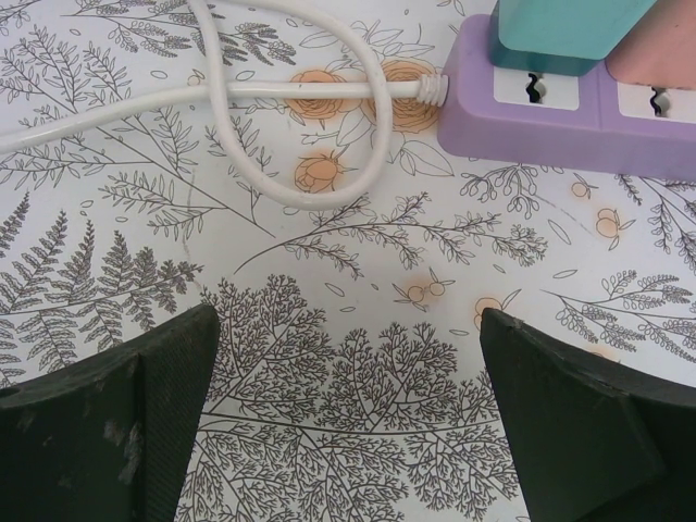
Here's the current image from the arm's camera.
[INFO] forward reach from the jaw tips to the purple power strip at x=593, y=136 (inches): 2.6
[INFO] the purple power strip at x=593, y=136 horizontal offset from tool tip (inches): right by 3.8
